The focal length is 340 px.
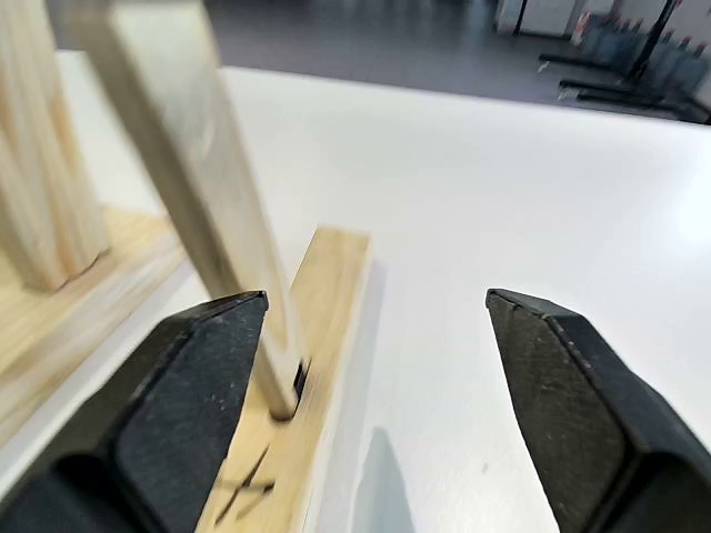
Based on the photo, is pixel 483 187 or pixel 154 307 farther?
pixel 483 187

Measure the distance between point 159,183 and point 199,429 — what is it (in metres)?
0.05

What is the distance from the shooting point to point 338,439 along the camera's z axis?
14.0 cm

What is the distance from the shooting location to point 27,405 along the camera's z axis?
0.439 feet

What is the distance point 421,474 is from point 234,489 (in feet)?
0.22

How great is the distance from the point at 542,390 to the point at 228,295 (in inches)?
3.21

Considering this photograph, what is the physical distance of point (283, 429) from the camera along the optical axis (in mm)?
127

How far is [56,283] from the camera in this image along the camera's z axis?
15.6 cm

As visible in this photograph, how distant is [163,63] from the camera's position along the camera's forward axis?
0.208 feet

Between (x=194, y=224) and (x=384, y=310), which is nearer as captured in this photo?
(x=194, y=224)

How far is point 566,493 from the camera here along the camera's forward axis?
0.06 meters

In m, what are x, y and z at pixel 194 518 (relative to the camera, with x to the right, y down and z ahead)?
(-0.033, 0.045, 0.064)

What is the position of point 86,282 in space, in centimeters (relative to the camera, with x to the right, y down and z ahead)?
(-13.8, 0.0, 16.4)

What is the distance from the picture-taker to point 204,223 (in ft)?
0.26

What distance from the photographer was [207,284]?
0.09 m

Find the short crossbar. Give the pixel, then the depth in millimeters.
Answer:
(182, 178), 72 millimeters

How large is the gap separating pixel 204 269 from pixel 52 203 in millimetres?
106

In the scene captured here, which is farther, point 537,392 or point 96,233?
point 96,233
